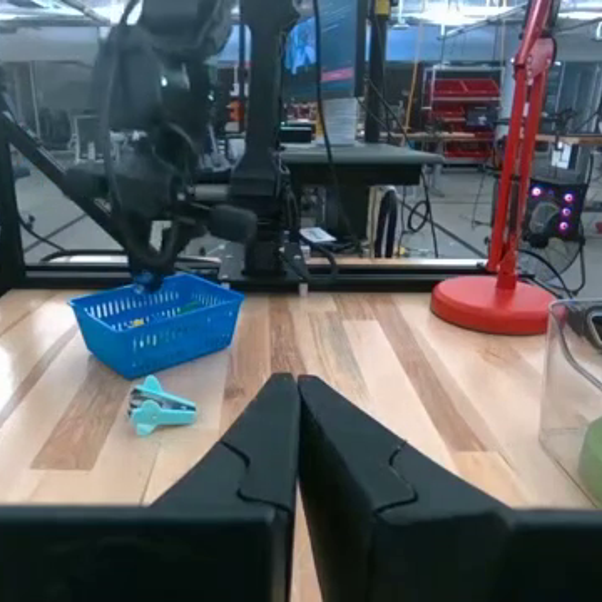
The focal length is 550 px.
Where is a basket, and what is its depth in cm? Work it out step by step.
Location: (149, 331)
Edges: (86, 342), (238, 307)
Apparent size = sqrt((238 - 86)**2 + (342 - 307)**2) = 156 px
Real size ~ 15.3 cm
Distance = focal length * real size / apparent size = 550 * 15.3 / 156 = 53.9 cm
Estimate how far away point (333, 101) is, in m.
1.08
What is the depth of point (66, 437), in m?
0.42
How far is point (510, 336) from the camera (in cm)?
60.7
